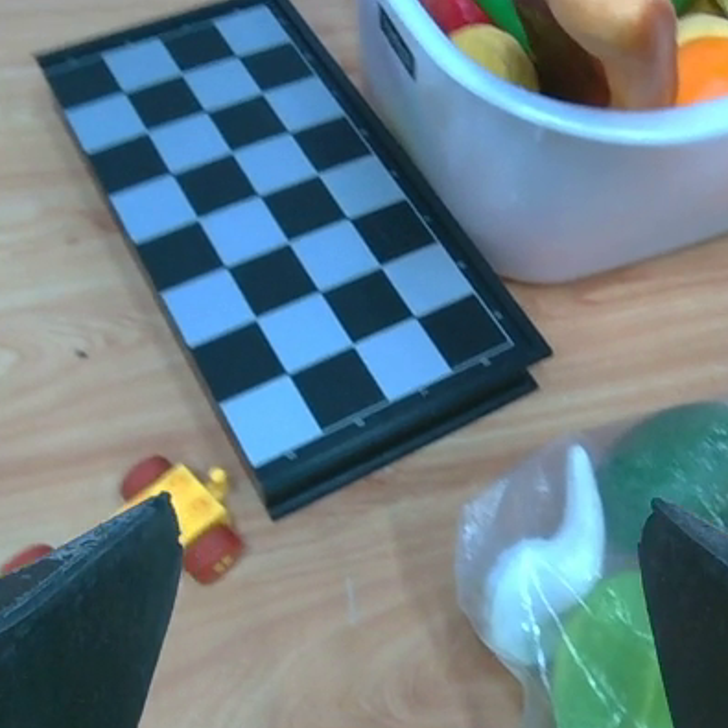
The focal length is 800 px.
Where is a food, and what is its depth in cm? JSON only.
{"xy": [682, 461], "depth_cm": 35.0}
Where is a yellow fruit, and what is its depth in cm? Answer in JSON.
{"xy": [498, 46], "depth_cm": 37.9}
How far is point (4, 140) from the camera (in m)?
0.482
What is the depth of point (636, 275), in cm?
47.2
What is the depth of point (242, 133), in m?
0.448
